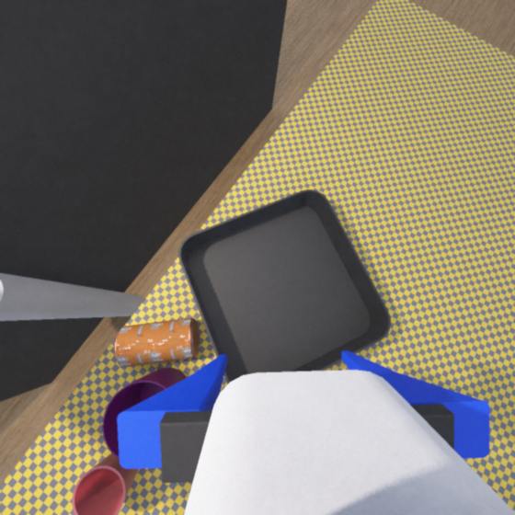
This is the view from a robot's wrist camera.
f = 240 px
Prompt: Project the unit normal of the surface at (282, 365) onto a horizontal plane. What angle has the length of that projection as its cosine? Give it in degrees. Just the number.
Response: 90

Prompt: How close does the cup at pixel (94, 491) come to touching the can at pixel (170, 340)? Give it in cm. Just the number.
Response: 12.0

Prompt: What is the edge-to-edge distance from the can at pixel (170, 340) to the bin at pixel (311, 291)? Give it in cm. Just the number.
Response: 1.6

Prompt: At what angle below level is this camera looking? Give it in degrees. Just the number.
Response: 77

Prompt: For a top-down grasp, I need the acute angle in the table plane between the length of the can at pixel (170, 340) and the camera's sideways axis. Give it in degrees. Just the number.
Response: 7

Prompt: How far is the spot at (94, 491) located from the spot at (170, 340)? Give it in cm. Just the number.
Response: 22.9

